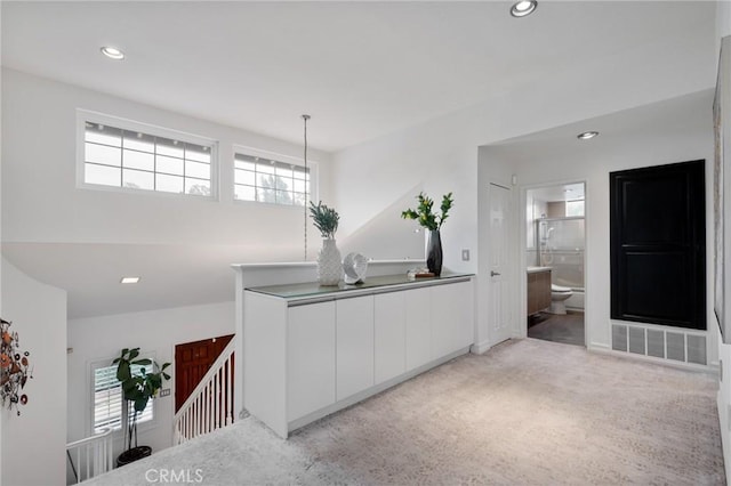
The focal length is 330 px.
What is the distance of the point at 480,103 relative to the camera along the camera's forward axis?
3.56m

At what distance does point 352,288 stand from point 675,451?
2087mm

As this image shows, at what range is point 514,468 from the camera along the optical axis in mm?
1709

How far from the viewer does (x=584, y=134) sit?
3.25m

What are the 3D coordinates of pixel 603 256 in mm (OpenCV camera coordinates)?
(2646, 146, 3658)

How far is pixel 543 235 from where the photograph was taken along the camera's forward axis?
7074 millimetres

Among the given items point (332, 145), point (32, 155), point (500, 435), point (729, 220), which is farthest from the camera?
point (332, 145)

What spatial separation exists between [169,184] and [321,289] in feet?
8.89

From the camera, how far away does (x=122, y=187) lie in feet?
11.6

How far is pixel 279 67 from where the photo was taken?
288 centimetres

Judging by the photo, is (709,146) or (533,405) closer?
(533,405)

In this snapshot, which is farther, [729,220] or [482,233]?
[482,233]

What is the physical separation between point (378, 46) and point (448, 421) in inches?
110

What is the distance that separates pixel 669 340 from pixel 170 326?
591cm

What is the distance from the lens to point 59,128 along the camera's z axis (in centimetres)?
309

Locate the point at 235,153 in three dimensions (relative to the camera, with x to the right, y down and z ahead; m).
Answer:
(-1.73, -1.19, 4.39)

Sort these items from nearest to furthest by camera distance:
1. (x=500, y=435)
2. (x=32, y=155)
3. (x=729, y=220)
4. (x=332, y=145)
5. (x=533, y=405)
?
(x=729, y=220)
(x=500, y=435)
(x=533, y=405)
(x=32, y=155)
(x=332, y=145)

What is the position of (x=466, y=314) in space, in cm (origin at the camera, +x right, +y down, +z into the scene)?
(108, 77, 353)

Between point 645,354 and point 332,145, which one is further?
point 332,145

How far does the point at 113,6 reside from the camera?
84.1 inches

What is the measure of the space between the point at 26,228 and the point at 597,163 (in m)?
5.68

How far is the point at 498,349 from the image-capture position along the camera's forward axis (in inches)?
148

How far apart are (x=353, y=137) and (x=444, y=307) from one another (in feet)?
9.14
